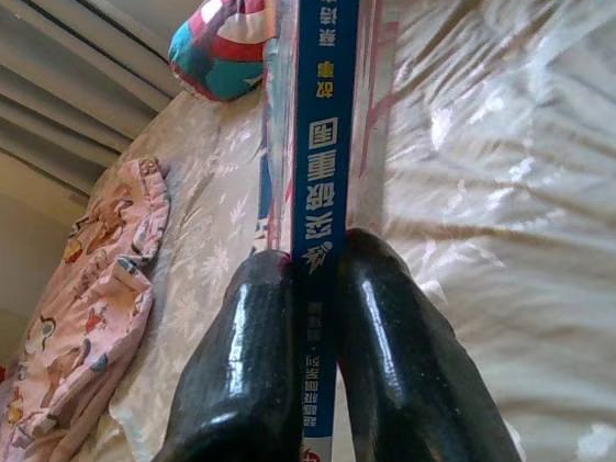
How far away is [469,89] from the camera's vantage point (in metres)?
0.517

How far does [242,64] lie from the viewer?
923 mm

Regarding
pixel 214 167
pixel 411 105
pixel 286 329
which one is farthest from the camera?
pixel 214 167

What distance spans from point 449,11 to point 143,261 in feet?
2.294

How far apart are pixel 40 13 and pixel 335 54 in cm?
151.9

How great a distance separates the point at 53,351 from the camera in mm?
988

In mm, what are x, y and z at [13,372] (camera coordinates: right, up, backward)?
(-791, -380, -1172)

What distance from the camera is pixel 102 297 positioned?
3.088ft

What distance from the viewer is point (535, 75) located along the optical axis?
45.0cm

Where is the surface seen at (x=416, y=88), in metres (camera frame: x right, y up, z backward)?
(0.146, 0.193, -0.591)

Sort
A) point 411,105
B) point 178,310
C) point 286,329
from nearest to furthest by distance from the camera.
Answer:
1. point 286,329
2. point 411,105
3. point 178,310

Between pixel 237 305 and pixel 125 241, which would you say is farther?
pixel 125 241

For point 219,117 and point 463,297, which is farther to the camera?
point 219,117

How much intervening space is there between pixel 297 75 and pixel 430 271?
0.361 metres

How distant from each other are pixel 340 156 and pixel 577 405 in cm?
29.3

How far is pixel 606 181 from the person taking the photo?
338 millimetres

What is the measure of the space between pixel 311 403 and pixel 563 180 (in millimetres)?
344

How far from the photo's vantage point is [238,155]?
0.882 m

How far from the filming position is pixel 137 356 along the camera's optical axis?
30.02 inches

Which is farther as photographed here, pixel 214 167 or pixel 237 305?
pixel 214 167

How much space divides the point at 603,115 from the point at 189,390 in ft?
1.395

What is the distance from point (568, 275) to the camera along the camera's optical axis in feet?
1.069

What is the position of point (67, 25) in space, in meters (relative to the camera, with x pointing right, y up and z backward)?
(-0.707, 0.603, -1.274)
